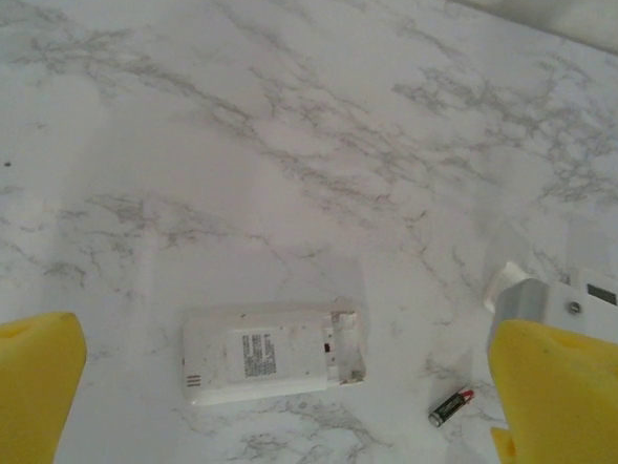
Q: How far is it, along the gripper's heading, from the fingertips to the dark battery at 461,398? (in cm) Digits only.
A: 13.4
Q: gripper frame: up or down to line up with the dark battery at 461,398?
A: down
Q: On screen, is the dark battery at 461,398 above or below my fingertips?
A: below
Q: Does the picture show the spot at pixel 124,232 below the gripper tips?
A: no
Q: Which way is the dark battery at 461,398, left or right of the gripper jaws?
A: right
